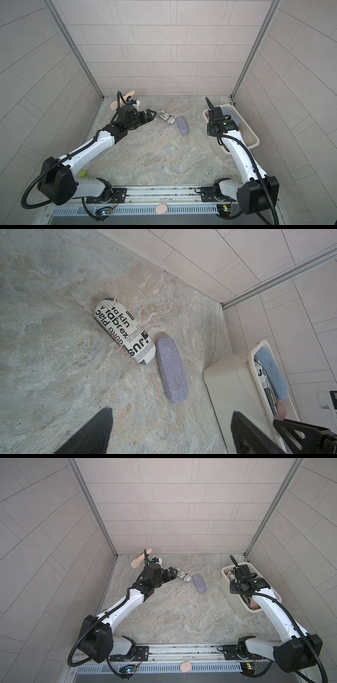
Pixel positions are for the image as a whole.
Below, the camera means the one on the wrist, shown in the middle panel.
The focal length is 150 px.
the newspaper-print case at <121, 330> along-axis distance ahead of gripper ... 21 cm
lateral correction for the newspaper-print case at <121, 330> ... left
